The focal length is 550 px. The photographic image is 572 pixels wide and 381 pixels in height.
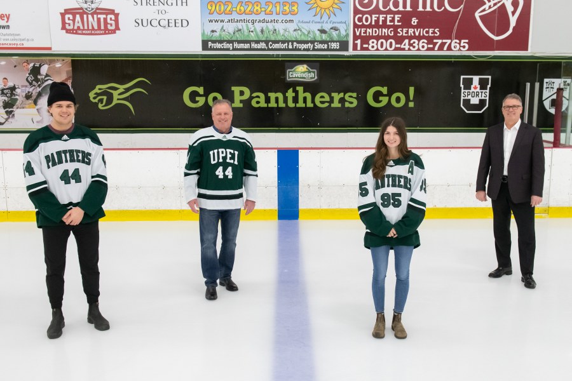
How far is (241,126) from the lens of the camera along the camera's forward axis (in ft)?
29.3

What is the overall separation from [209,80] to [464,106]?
421 centimetres

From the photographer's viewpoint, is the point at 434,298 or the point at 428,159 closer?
the point at 434,298

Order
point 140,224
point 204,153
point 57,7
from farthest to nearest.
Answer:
point 57,7 → point 140,224 → point 204,153

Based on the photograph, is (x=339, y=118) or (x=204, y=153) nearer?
(x=204, y=153)

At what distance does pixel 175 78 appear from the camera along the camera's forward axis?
8.77 m

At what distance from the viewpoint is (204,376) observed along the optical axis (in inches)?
114

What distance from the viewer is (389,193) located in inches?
123

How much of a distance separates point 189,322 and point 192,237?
242 centimetres

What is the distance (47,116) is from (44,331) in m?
6.19

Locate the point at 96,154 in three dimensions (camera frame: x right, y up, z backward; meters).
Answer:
(-1.14, 0.22, -3.32)

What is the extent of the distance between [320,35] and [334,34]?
23 centimetres

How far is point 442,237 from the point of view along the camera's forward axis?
5.95 metres

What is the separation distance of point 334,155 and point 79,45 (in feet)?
14.8

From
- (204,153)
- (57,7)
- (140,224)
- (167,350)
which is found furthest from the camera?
(57,7)

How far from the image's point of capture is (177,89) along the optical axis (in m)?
8.82

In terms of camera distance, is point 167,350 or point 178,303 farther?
point 178,303

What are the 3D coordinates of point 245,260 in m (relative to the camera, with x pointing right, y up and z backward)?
(-0.38, -0.65, -5.13)

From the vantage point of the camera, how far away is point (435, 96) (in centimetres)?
904

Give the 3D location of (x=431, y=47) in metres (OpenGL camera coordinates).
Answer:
(2.30, 2.27, -8.73)

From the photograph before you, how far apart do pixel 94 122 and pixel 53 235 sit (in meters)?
6.04

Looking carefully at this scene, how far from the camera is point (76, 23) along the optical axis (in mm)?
8391

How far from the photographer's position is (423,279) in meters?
4.52
